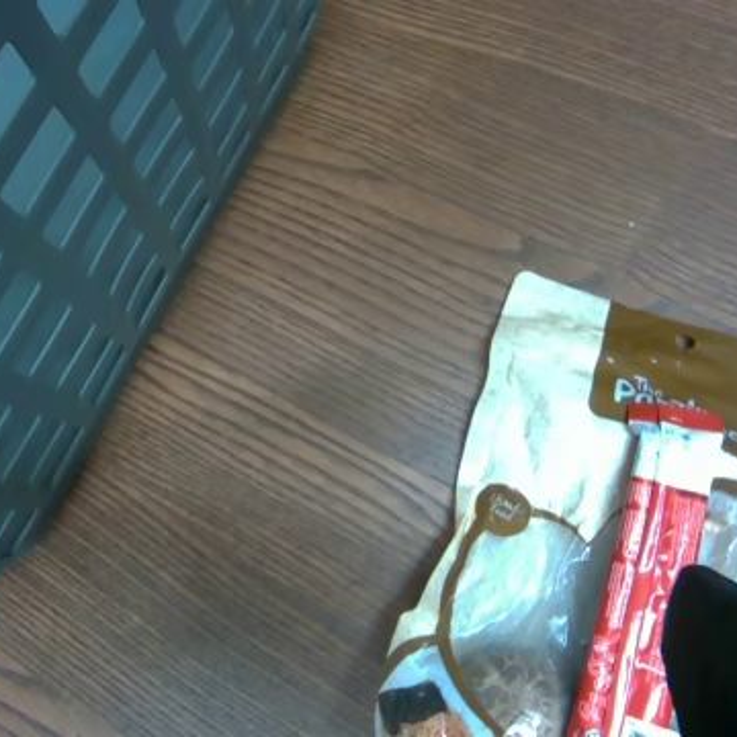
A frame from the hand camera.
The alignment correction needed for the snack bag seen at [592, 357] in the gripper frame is 0.128 meters right and 0.050 meters down.
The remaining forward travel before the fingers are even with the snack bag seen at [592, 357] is 0.194 meters.
